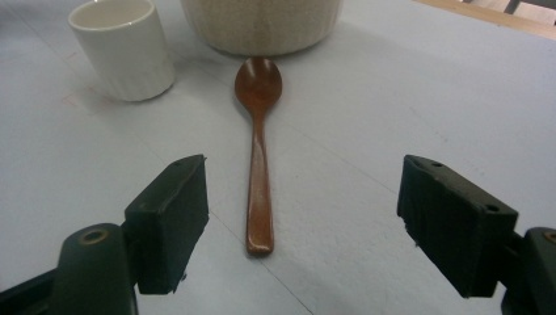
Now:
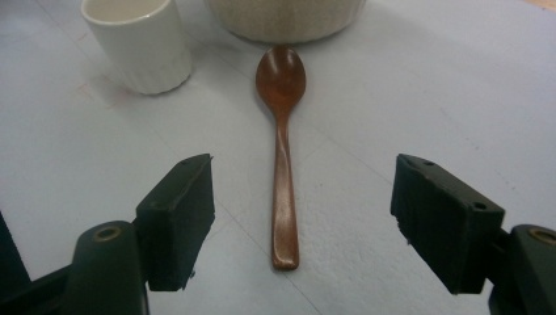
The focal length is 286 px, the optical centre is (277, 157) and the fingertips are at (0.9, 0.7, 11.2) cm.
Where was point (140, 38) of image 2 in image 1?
[123, 44]
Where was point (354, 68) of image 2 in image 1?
[328, 76]
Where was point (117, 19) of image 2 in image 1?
[101, 25]
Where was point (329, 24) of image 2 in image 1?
[303, 36]
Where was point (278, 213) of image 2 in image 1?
[253, 202]
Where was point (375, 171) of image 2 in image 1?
[350, 163]
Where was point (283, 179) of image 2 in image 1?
[258, 171]
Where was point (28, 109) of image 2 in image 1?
[12, 118]
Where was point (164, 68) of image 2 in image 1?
[147, 75]
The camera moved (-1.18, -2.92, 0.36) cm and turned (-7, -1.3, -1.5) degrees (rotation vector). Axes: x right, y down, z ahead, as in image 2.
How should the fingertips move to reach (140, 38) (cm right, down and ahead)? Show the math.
In image 1: (123, 44)
Lens distortion: small
Without the rotation = (123, 44) rotated by (7, 1.3, 1.5) degrees = (126, -1)
Shift in y = -1 - 38 = -39 px
Pixels from centre = -1 - 157 = -158 px
Depth = (focal length × move down - pixels from centre × move ahead) / shift = (286 × (-2.92) - (-158) × 0.36) / (-39) = (-835.12 - (-56.88)) / (-39) = -778.24 / (-39) = 20.0 cm
Right of the camera = (x - centre x) × depth / focal length = (140 - 277) × 20.0 / 286 = -9.6 cm
Down from the camera = (y - centre y) × depth / focal length = (38 - 157) × 20.0 / 286 = -8.3 cm
Offset = (right, down, depth) - fingertips = (-9.6, -8.3, 20.0) - (0.9, 0.7, 11.2) = (-10.5, -9.0, 8.8) cm
If I closed now, would that point be between the fingertips? no
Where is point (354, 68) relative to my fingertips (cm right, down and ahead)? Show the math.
In image 1: (328, 76)
Lens distortion: small
Without the rotation = (328, 76) rotated by (7, 1.3, 1.5) degrees = (340, 38)
Shift in y = 38 - 68 = -30 px
Pixels from centre = 38 - 157 = -119 px
Depth = (focal length × move down - pixels from centre × move ahead) / shift = (286 × (-2.92) - (-119) × 0.36) / (-30) = (-835.12 - (-42.84)) / (-30) = -792.28 / (-30) = 26.4 cm
Right of the camera = (x - centre x) × depth / focal length = (354 - 277) × 26.4 / 286 = 7.1 cm
Down from the camera = (y - centre y) × depth / focal length = (68 - 157) × 26.4 / 286 = -8.2 cm
Offset = (right, down, depth) - fingertips = (7.1, -8.2, 26.4) - (0.9, 0.7, 11.2) = (6.2, -8.9, 15.2) cm
If I closed now, would that point be between the fingertips? no
